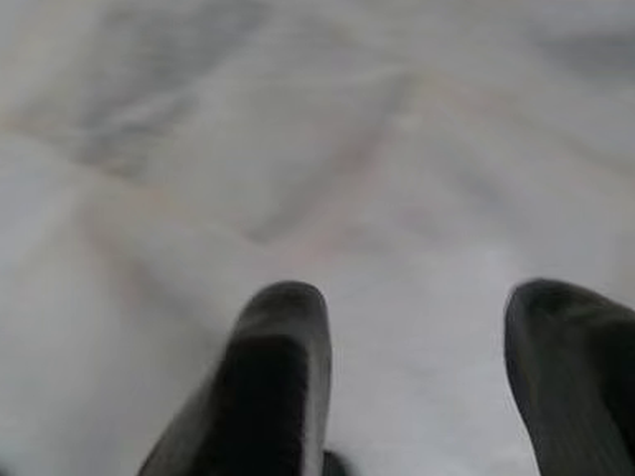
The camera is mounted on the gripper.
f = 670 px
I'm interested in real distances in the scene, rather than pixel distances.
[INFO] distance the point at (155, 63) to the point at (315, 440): 789 mm.
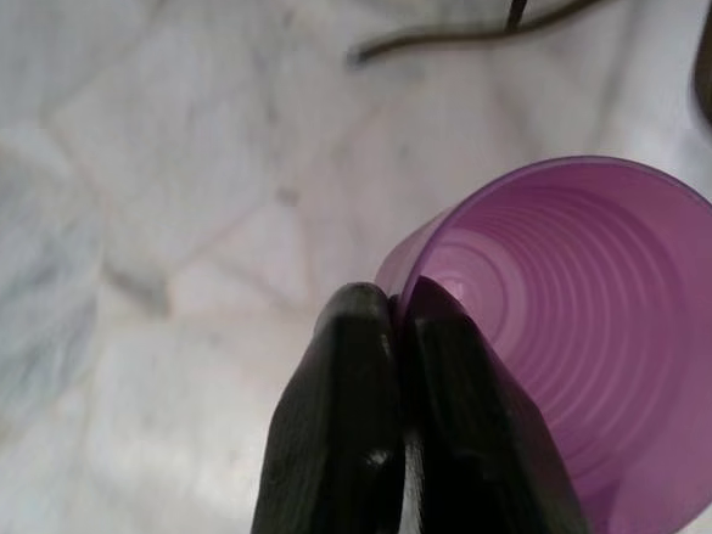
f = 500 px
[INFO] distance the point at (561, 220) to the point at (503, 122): 699 mm.
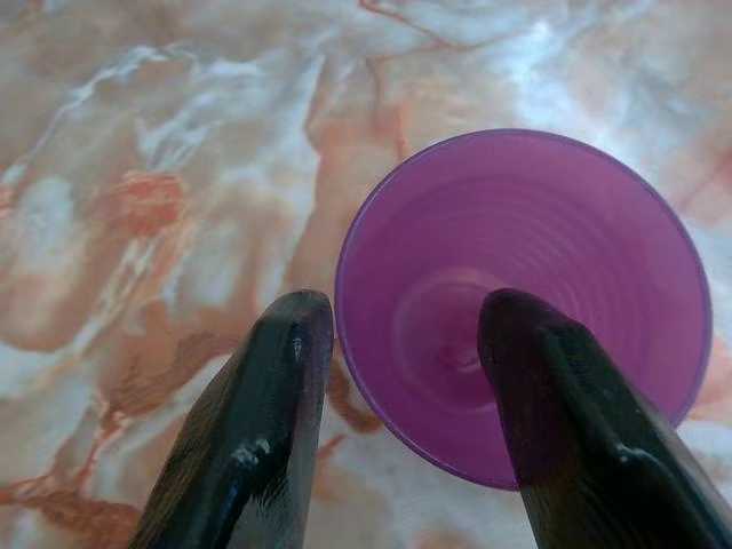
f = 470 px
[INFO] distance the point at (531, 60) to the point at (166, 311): 208 mm.
